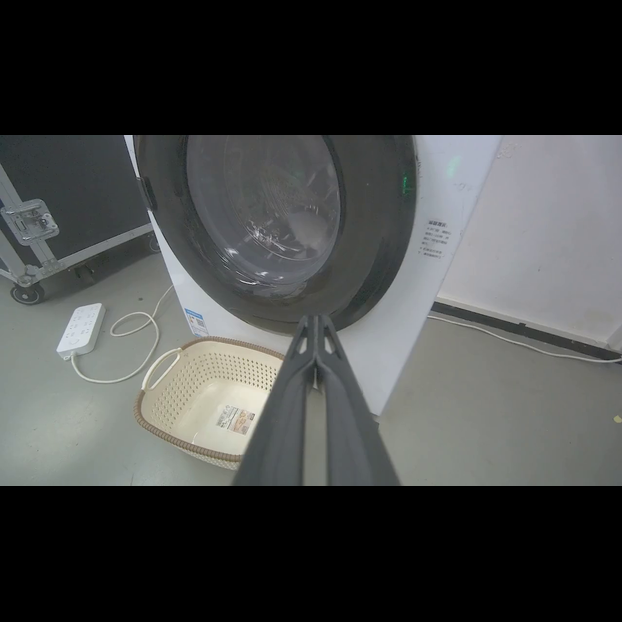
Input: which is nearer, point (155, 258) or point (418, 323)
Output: point (418, 323)
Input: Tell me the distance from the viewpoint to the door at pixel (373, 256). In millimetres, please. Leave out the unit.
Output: 299
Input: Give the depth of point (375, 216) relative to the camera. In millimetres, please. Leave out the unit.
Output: 277
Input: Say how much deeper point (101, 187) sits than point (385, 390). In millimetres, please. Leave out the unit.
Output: 388
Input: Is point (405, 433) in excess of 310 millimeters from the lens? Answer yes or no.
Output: Yes
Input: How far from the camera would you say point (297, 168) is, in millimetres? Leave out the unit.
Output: 355
